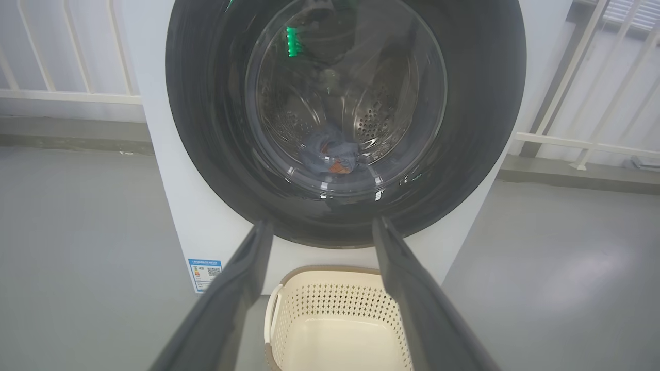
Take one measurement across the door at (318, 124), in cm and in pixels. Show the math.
Actual size ≈ 48.3 cm
Edges: (175, 124), (514, 124)
Size in the image = 514 - 175 = 339 px
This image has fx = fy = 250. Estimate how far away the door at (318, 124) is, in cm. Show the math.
Distance from the camera = focal length * actual size / size in the image = 250 * 48.3 / 339 = 35.6 cm
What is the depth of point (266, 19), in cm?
31.0
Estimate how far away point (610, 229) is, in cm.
109.9
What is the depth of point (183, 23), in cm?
28.0
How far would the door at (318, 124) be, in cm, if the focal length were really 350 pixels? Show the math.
Distance from the camera = focal length * actual size / size in the image = 350 * 48.3 / 339 = 49.9 cm
